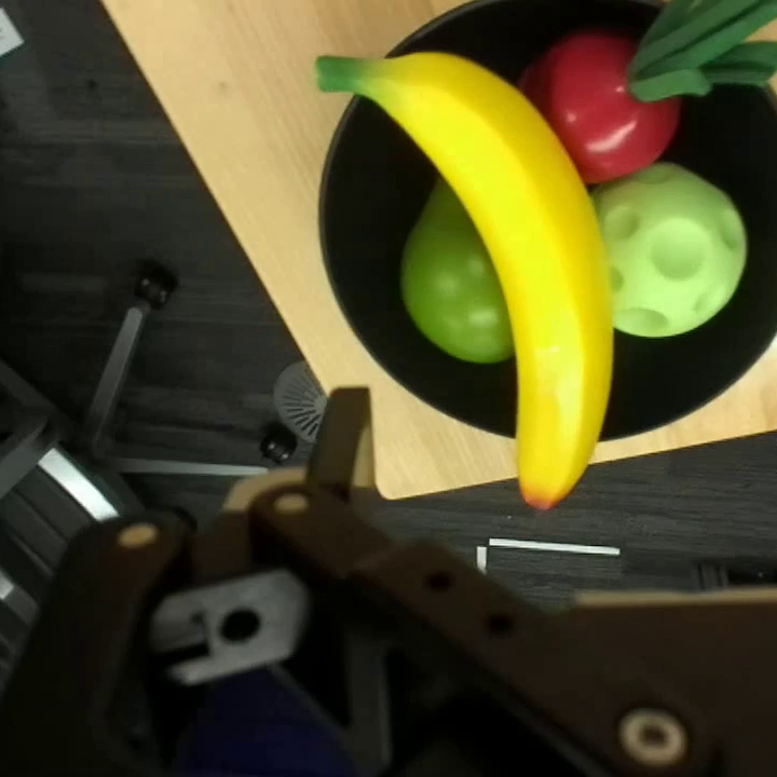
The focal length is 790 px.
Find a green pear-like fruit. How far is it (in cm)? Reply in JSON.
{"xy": [454, 297], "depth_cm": 29.0}
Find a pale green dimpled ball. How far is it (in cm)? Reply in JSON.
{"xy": [675, 254], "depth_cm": 27.0}
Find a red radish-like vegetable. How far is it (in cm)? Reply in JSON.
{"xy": [593, 103], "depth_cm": 24.3}
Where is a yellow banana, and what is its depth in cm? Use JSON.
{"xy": [544, 239], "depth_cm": 23.7}
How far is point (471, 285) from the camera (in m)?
0.29
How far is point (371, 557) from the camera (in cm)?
9.4
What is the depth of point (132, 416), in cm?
159.1
